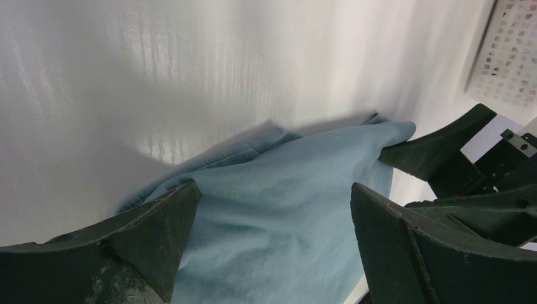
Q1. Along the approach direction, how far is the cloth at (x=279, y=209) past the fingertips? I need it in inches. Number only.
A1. 0.5

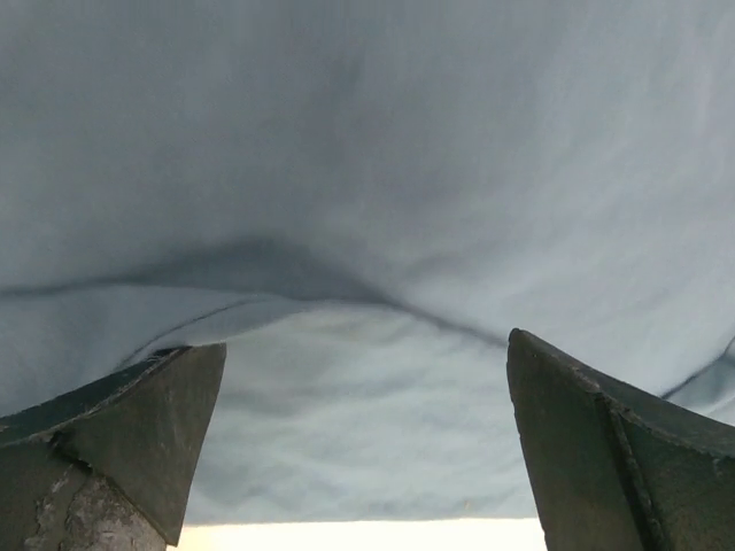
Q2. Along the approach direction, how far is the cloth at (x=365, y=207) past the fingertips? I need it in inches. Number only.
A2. 1.3

